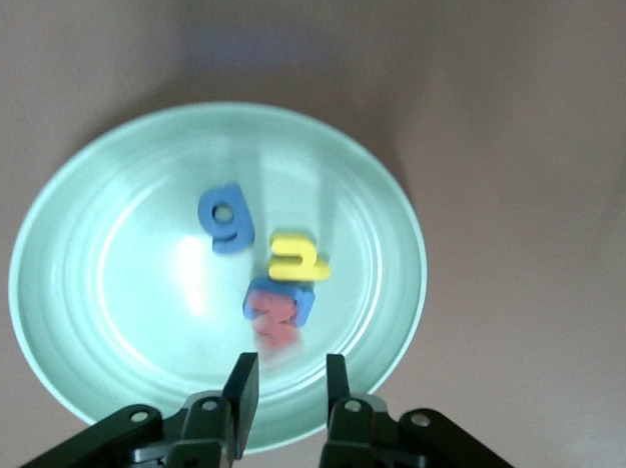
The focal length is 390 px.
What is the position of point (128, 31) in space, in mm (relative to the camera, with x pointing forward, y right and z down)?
(163, -77, -85)

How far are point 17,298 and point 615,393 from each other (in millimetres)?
428

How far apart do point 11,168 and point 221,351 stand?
13.9cm

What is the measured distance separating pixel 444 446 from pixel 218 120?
0.141 meters

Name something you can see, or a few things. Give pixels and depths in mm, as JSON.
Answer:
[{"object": "blue E-like letter", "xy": [304, 305], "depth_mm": 216}, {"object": "green plate", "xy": [102, 296], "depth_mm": 200}, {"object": "small yellow letter", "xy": [298, 260], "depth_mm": 211}, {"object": "blurred red letter", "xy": [277, 334], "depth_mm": 228}]

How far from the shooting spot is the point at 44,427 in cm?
22.9

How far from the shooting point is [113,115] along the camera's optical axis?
0.174 m

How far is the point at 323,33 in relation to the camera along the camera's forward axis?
17.7cm

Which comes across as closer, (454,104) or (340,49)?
(340,49)

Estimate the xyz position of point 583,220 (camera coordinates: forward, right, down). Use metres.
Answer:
(0.246, 0.174, -0.009)

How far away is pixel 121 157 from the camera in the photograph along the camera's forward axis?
166 mm

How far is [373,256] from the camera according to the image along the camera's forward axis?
8.54 inches

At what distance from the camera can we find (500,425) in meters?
0.310

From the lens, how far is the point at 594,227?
0.250m

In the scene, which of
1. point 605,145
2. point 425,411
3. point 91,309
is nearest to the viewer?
point 425,411

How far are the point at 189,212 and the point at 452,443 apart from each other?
150 millimetres

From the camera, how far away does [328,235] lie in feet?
0.691

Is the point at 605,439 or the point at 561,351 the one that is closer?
the point at 561,351
